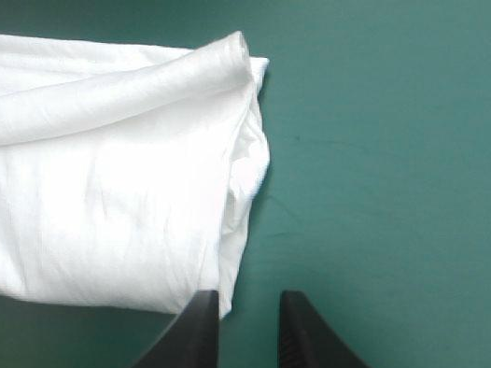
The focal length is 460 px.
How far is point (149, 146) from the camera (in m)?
0.261
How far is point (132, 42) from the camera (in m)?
0.290
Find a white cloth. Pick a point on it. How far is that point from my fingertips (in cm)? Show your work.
Where the fingertips would meet: pixel (248, 323), depth ~ 12.2 cm
White cloth: pixel (106, 163), depth ~ 26.2 cm
Ahead = object depth - fingertip depth = 26.2 - 12.2 = 14.0 cm
Right of the fingertips ~ -7.9 cm
Down from the fingertips ~ -5.4 cm
Total distance = sqrt(ahead**2 + right**2 + down**2) = sqrt(14.0**2 + (-7.9)**2 + (-5.4)**2) = 17.0 cm
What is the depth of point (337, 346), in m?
0.091
